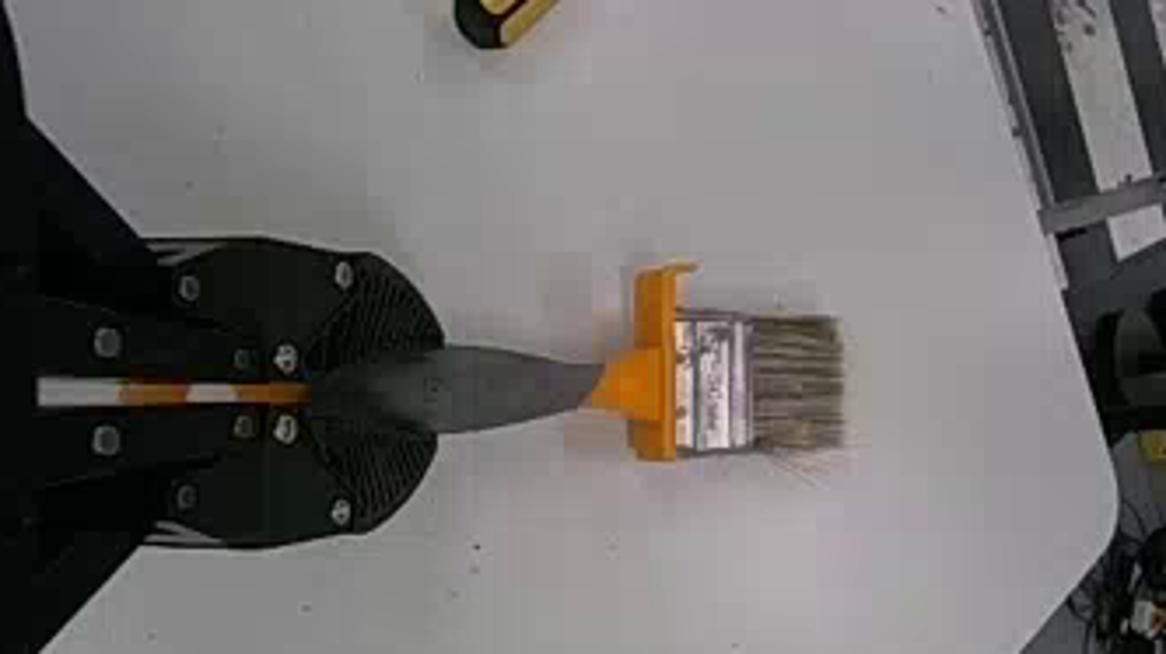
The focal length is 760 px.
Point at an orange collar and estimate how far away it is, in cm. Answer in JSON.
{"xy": [656, 382], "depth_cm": 25.8}
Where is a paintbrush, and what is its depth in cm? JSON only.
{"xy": [712, 382], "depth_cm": 27.3}
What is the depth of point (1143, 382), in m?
2.180
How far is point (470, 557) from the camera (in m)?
0.233
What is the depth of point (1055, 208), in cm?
124.7
